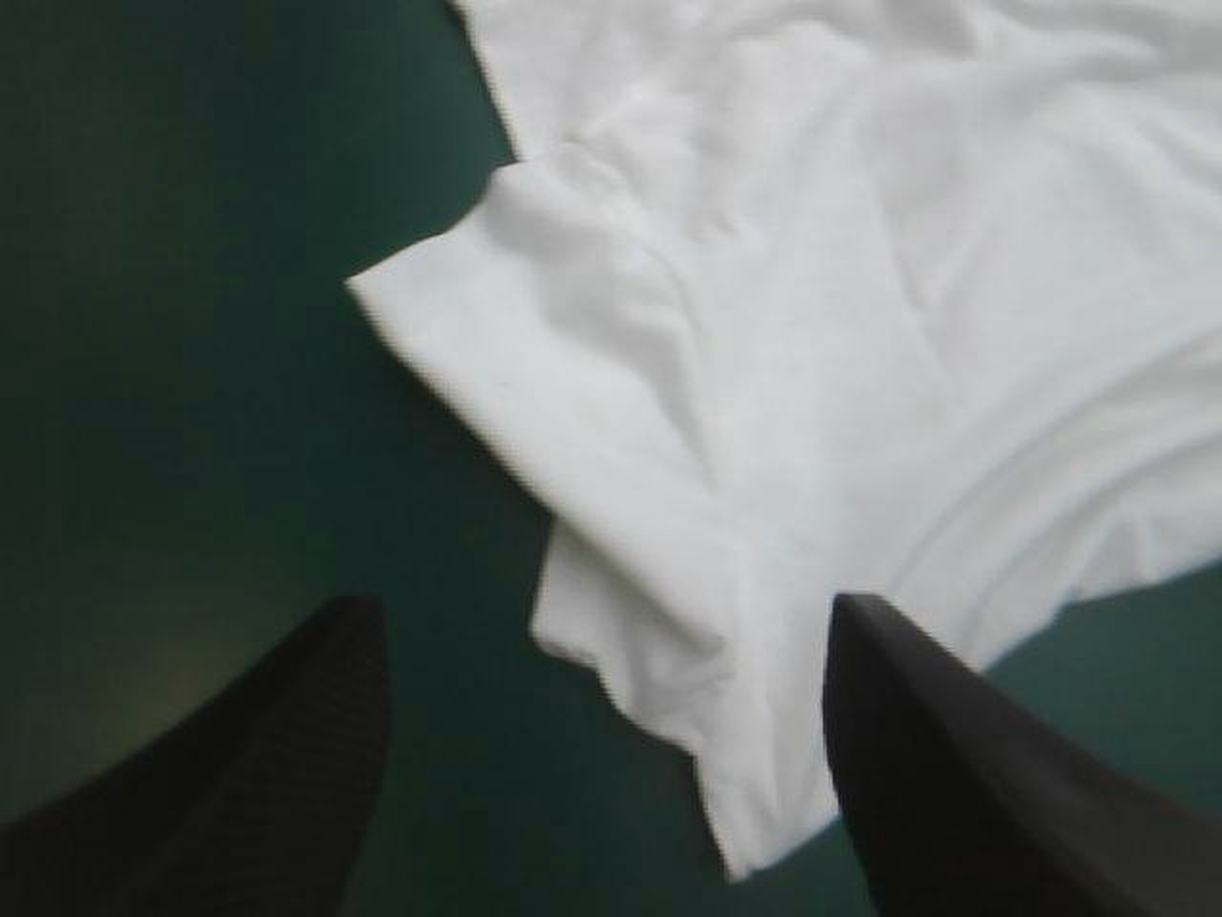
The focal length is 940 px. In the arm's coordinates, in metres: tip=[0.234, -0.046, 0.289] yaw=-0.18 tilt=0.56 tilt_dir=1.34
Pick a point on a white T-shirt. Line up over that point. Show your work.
White T-shirt: at (829, 300)
Going straight down, the gripper lands at: (592, 619)
Error right in the image ≈ 0.090 m
Error up in the image ≈ 0.112 m
Image right, in the arm's axes = (cos(yaw), sin(yaw)) = (cos(-0.18), sin(-0.18)) = (0.984, -0.179)
Image up, in the arm's axes = (-sin(yaw), cos(yaw)) = (0.179, 0.984)
Move = error right × image right + error up × image up = 0.090 × (0.984, -0.179) + 0.112 × (0.179, 0.984) = (0.109, 0.094) m
Target = tip + move = (0.234, -0.046) + (0.109, 0.094) = (0.343, 0.048) m
Distance to move = √(0.109² + 0.094²) = 0.144 m
Lined up before the move (within 0.02 m)? 0.144 ≥ 0.02, so no
